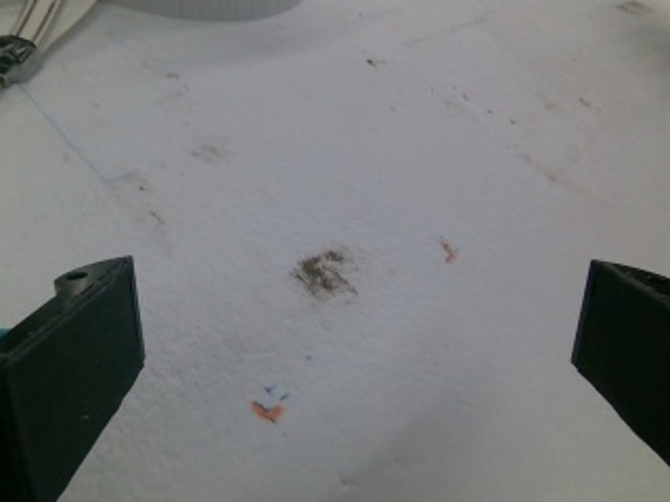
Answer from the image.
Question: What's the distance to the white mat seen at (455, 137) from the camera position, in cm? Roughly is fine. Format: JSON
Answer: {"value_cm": 24}

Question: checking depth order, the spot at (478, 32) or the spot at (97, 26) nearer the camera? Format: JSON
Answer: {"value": "spot at (97, 26)"}

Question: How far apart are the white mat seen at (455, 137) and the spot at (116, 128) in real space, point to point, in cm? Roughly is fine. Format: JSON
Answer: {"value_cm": 16}

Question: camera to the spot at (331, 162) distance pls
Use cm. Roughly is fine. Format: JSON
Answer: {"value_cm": 20}

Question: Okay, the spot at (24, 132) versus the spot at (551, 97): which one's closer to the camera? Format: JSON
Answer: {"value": "spot at (24, 132)"}

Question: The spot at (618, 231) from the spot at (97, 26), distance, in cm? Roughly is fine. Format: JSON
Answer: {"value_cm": 28}

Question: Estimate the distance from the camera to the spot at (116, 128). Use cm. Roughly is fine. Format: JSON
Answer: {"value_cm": 18}

